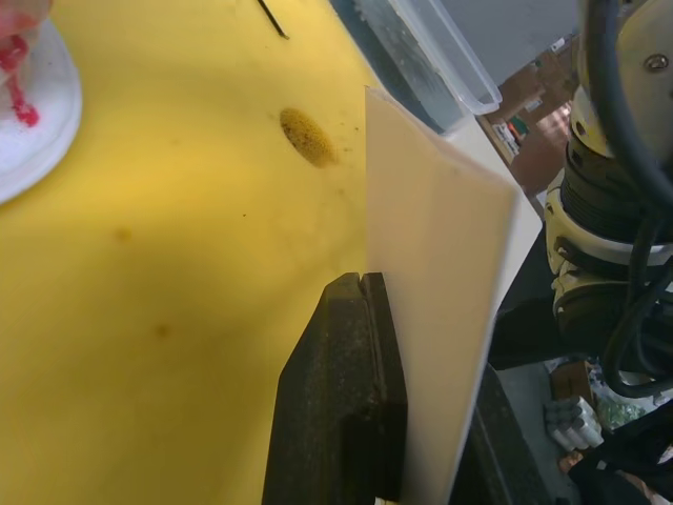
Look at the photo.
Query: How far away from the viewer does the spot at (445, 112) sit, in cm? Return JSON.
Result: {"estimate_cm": 41.5}
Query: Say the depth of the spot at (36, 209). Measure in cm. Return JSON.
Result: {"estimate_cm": 12.6}
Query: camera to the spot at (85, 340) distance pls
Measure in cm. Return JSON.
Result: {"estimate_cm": 11.8}
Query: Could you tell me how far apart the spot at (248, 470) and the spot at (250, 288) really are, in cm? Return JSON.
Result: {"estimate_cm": 6.5}
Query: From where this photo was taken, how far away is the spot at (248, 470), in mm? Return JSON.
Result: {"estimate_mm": 133}
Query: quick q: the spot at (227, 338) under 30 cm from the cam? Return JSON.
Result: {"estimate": true}
